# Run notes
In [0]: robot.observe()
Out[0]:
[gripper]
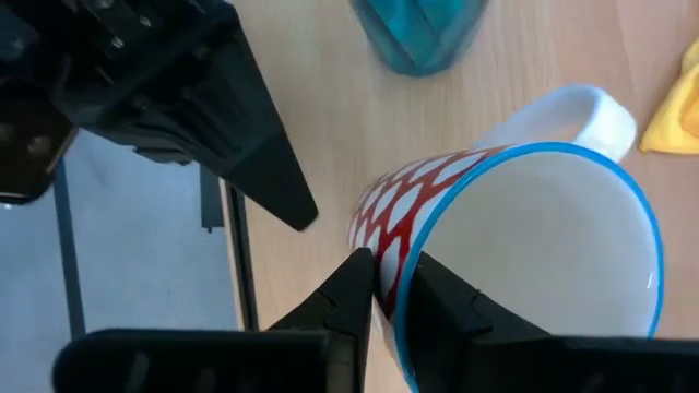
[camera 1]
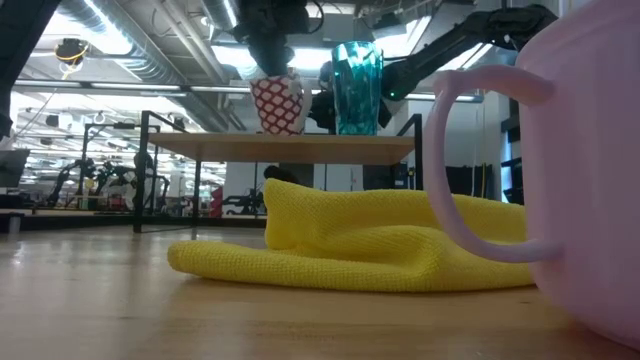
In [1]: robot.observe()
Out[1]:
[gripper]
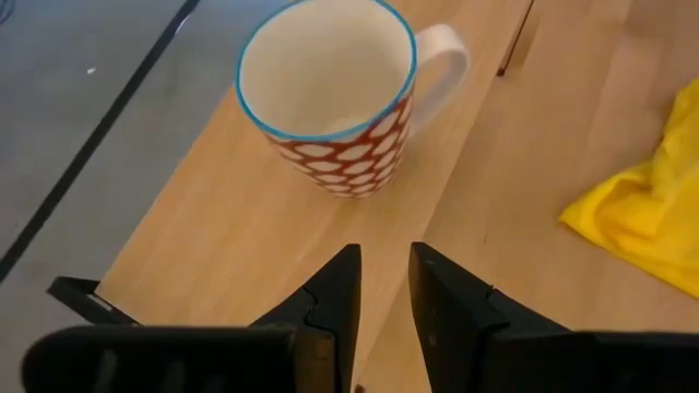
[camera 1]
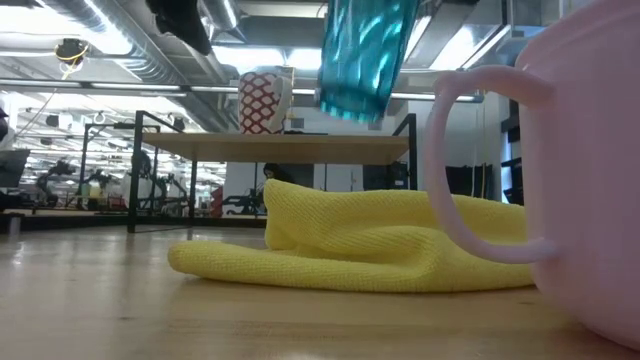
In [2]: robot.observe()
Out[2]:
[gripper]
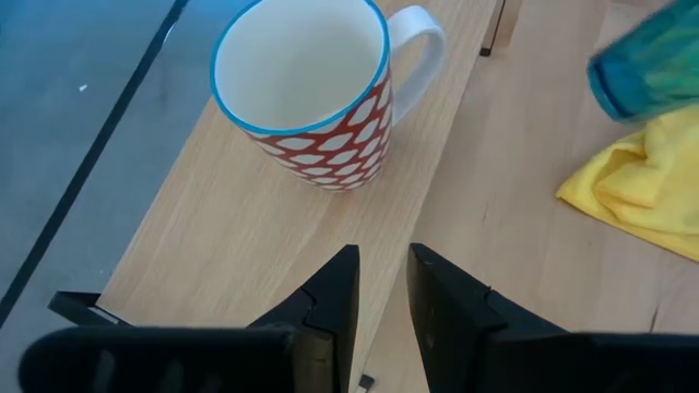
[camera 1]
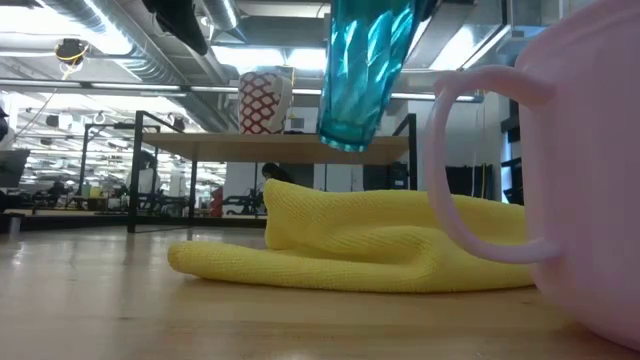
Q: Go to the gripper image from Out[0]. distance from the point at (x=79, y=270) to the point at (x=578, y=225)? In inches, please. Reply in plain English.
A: Looks like 67.9 inches.
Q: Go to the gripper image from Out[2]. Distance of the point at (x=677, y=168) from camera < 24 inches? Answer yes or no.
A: Yes.
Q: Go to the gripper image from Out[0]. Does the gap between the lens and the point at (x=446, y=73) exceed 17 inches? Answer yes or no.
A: No.
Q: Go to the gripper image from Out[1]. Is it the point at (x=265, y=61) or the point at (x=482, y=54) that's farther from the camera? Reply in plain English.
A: Probably the point at (x=482, y=54).
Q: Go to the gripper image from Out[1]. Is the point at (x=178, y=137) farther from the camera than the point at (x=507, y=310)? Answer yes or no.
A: Yes.
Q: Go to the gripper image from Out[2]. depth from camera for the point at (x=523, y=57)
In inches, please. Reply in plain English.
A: 16.8 inches, roughly.
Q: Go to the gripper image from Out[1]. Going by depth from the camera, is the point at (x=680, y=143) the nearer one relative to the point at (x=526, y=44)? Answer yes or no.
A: Yes.
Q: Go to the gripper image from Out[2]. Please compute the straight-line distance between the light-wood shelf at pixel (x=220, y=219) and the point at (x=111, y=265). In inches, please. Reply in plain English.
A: Roughly 53.9 inches.
